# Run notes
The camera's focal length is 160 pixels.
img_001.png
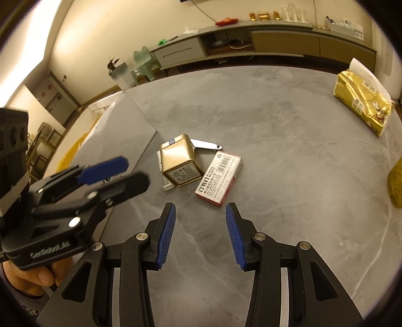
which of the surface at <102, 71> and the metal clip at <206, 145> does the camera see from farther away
surface at <102, 71>
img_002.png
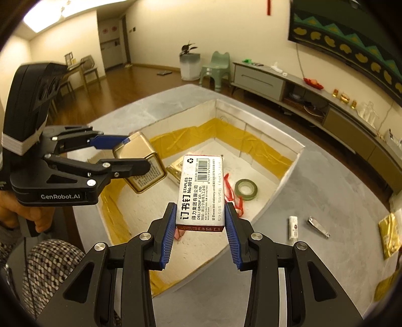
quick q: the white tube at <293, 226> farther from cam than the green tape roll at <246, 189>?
No.
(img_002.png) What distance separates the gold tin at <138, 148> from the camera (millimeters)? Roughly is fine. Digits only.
162
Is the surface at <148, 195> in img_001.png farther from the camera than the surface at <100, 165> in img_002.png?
Yes.
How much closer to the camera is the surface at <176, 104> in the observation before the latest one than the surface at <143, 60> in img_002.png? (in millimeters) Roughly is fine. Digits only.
3089
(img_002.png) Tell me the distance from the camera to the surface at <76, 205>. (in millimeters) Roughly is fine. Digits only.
86
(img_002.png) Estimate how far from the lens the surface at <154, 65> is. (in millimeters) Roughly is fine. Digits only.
3191
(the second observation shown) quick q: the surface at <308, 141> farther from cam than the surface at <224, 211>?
Yes.
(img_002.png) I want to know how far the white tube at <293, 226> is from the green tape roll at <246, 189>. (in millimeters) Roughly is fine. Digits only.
125
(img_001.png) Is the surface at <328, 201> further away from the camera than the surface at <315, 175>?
No.
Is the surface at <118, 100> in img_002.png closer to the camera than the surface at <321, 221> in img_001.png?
No.
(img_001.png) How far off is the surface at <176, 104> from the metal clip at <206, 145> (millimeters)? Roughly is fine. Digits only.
188
